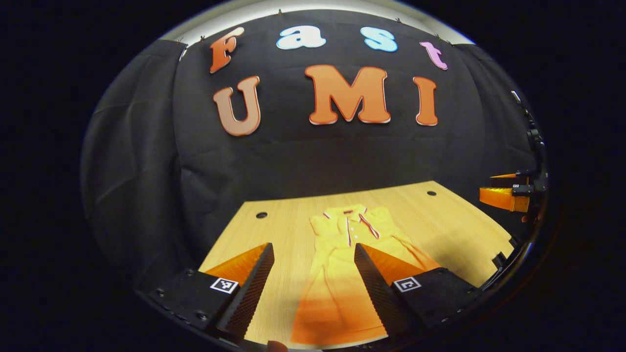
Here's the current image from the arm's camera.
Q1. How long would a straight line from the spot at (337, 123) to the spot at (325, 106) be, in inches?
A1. 4.2 in.

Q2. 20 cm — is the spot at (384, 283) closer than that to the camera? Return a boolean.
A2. True

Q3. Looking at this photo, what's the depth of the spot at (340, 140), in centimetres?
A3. 72.3 cm.

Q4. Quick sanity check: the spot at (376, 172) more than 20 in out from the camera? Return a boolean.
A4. True

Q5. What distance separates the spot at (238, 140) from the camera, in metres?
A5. 0.697 m.

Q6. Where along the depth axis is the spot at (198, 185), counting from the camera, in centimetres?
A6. 76.0 cm.

